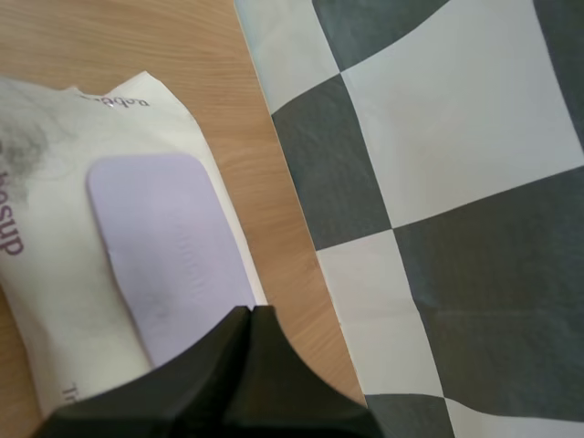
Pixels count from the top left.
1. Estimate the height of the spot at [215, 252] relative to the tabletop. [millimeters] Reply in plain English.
It's 75 millimetres up.
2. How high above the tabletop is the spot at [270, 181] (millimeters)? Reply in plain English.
It's 0 millimetres up.
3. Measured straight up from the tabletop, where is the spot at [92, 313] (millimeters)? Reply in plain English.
It's 68 millimetres up.
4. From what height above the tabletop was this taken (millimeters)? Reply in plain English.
The camera is at 233 millimetres.
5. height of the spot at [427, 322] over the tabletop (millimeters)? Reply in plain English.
It's 91 millimetres up.
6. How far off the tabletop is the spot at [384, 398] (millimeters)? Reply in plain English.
It's 23 millimetres up.
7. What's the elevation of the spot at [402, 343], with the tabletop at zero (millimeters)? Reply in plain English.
Its height is 61 millimetres.
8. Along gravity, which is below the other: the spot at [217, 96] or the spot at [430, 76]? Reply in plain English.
The spot at [217, 96] is lower.
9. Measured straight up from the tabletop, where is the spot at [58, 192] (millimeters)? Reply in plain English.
Its height is 69 millimetres.
